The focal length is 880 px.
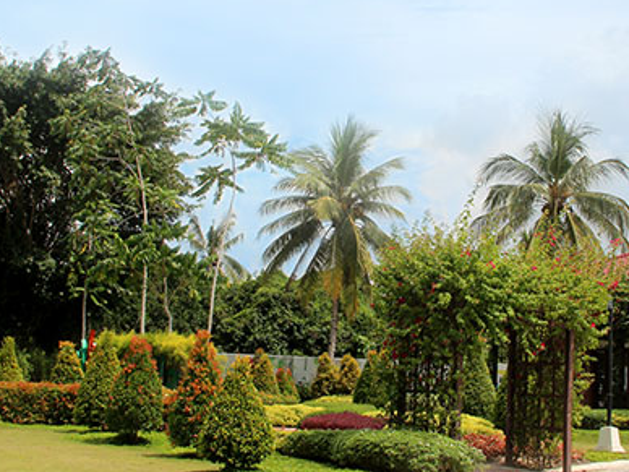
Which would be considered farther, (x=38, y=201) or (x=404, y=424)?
(x=38, y=201)

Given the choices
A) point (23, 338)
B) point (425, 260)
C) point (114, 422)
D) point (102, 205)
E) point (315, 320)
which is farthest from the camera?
point (315, 320)

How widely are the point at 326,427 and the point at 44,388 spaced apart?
6.36 m

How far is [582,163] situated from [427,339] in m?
18.9

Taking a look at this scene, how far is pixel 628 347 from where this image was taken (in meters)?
28.4

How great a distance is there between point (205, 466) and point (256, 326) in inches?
1328

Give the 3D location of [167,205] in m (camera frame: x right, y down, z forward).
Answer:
(-5.09, -1.09, 31.57)

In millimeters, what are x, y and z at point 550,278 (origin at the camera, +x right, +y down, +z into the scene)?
(3817, 687, 13948)

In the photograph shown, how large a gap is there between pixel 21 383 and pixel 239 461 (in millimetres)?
9522

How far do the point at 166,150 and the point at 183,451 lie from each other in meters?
21.7

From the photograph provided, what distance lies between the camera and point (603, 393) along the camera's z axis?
29.0 metres

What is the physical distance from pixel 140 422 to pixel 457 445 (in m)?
6.14

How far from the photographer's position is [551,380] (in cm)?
1475

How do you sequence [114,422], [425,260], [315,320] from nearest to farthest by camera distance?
[425,260]
[114,422]
[315,320]

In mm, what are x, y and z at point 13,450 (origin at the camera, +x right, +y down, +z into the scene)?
(-4726, 3388, 14626)

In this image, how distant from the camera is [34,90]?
1316 inches

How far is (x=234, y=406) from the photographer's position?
12.1m

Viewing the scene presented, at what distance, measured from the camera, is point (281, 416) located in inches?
814

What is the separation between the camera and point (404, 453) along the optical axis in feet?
40.4

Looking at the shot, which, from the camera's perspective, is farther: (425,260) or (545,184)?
(545,184)

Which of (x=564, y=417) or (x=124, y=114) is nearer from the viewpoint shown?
(x=564, y=417)

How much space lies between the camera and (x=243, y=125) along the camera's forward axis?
89.2 feet

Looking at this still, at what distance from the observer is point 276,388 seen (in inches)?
1196
